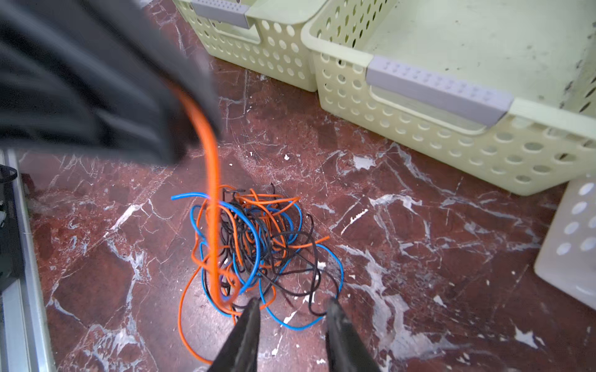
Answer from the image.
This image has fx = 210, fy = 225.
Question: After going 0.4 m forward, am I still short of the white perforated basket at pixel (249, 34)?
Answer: No

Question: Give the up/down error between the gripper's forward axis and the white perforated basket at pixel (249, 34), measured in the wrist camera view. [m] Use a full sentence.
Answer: To bring the jaws onto the white perforated basket at pixel (249, 34) vertically in the wrist view, the gripper should travel 0.124 m up.

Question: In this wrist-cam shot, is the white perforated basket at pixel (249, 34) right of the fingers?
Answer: No

